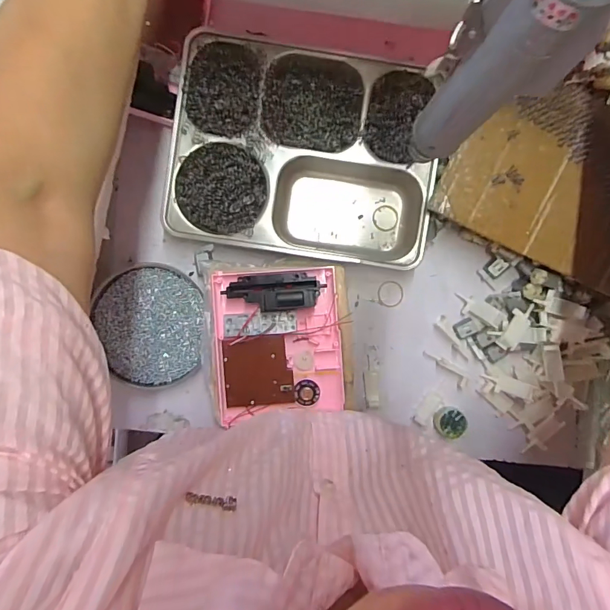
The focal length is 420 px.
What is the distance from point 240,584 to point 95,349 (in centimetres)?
13.2

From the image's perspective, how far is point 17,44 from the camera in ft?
0.75

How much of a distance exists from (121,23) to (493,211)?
14.22 inches

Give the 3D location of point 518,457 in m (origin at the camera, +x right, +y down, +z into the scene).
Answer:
(0.248, 0.177, 0.491)

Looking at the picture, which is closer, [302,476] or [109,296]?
[302,476]

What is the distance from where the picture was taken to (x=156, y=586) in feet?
0.56

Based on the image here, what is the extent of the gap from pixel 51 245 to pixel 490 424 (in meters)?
0.48

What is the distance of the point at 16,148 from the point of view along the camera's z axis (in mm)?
227

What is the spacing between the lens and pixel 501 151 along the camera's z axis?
0.43 meters

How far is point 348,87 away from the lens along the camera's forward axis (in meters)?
0.46

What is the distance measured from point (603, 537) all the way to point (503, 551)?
0.203ft

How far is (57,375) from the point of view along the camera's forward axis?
0.19 metres

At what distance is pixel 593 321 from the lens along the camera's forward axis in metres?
0.47

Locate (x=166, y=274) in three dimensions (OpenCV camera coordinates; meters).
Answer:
(-0.154, -0.034, 0.470)

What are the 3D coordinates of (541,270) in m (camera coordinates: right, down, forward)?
(0.253, -0.037, 0.451)

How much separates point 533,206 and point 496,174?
0.05 metres

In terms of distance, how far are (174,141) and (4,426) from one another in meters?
0.36

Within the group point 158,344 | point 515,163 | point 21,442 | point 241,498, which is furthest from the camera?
point 158,344

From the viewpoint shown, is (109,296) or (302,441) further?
(109,296)

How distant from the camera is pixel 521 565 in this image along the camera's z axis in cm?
20.8

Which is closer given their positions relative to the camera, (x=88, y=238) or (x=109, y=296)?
(x=88, y=238)

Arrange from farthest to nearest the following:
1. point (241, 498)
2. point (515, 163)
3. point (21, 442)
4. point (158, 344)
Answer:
1. point (158, 344)
2. point (515, 163)
3. point (241, 498)
4. point (21, 442)

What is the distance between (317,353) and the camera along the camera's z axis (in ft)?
1.52
